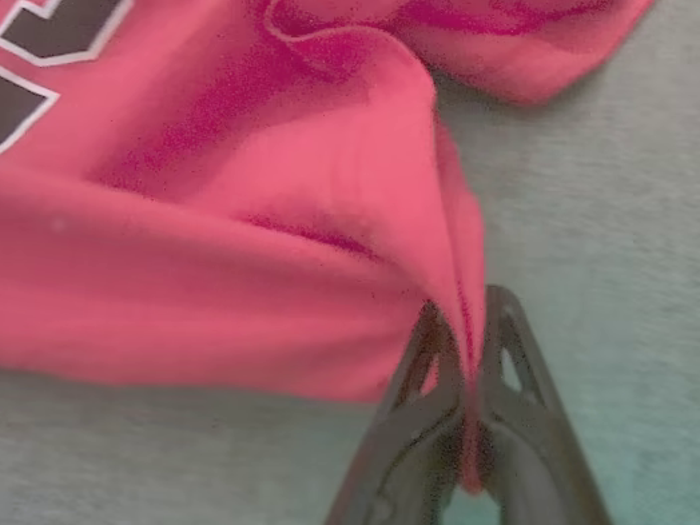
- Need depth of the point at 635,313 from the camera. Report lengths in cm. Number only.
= 14
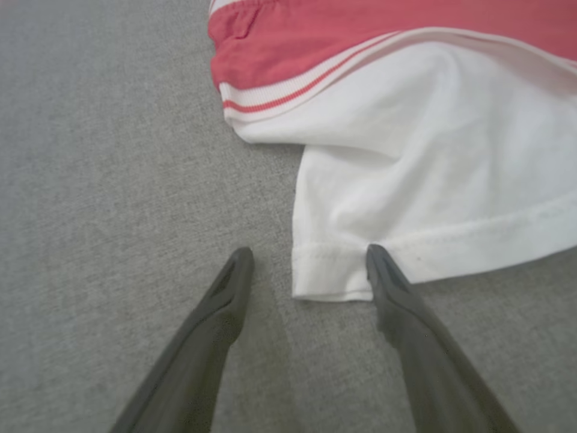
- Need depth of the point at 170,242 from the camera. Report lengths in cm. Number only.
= 11
